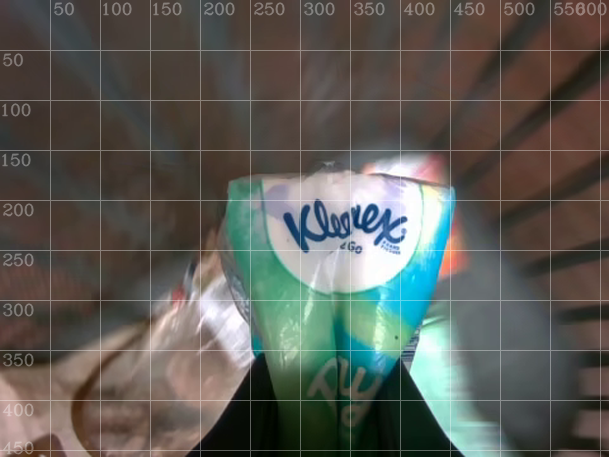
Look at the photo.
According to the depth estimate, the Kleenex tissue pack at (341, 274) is 7 cm from the camera.
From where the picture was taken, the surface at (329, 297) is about 7 cm away.
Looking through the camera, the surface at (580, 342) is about 25 cm away.
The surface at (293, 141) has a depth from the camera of 21 cm.
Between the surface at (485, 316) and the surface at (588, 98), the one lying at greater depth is the surface at (485, 316).
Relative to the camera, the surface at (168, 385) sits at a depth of 25 cm.
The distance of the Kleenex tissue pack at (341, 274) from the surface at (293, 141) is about 15 cm.
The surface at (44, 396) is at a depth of 24 cm.
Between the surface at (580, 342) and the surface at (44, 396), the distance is 32 cm.
